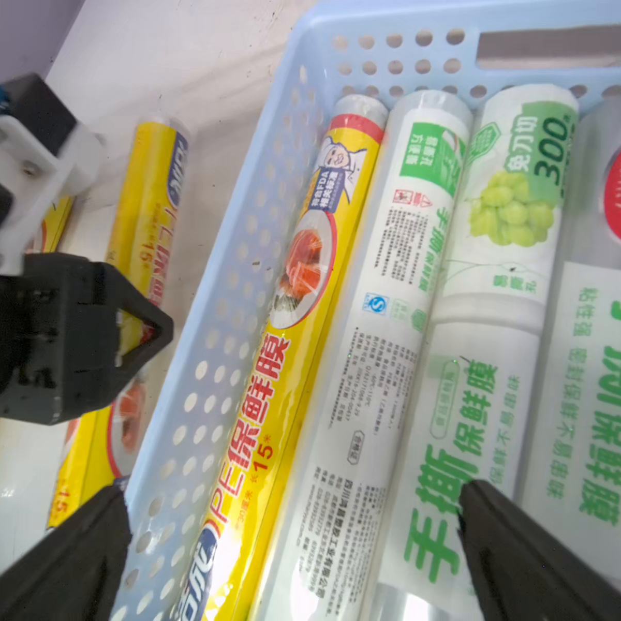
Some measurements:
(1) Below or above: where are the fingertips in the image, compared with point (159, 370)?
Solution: Below
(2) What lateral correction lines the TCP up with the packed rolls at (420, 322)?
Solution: 62 millimetres right
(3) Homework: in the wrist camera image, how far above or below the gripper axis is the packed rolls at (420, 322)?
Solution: 5 millimetres up
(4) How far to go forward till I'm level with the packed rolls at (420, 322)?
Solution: About 86 millimetres
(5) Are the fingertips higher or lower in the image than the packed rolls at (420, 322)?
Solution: Lower
